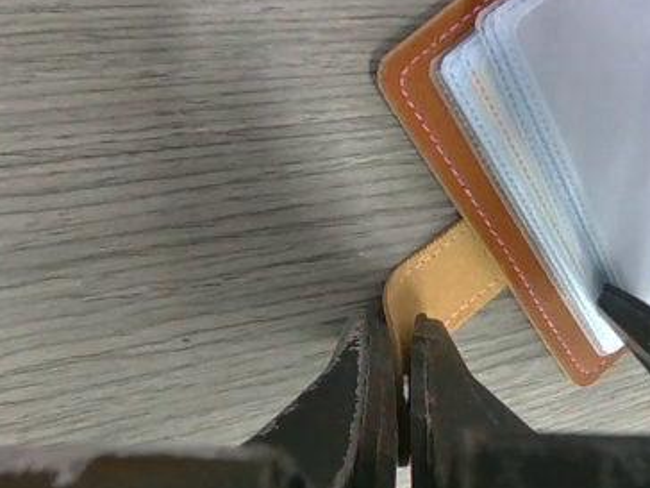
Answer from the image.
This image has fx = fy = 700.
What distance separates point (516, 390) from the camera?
173 mm

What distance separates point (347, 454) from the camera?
76 mm

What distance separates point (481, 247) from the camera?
152 mm

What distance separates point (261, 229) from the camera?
138 mm

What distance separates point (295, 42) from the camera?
128 mm

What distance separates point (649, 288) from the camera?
162 mm

